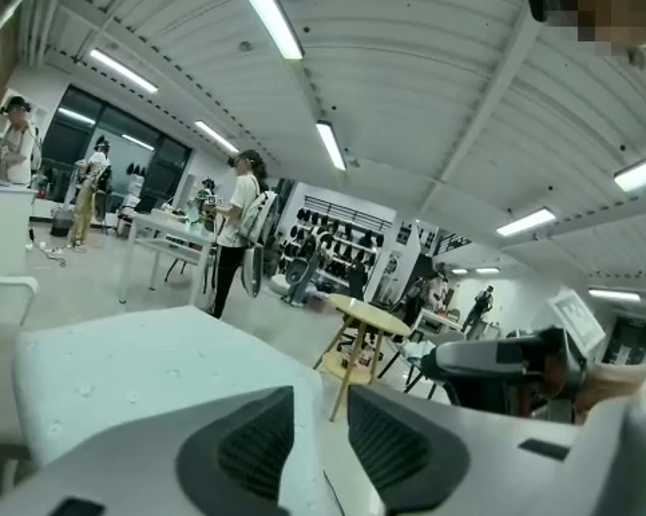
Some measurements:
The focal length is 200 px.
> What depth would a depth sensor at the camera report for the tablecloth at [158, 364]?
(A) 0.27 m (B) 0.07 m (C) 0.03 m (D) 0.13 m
A
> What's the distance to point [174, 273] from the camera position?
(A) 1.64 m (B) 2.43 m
B
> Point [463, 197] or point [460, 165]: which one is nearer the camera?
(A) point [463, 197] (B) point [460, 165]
B
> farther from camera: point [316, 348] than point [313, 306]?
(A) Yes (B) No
B
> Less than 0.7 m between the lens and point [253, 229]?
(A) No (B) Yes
A
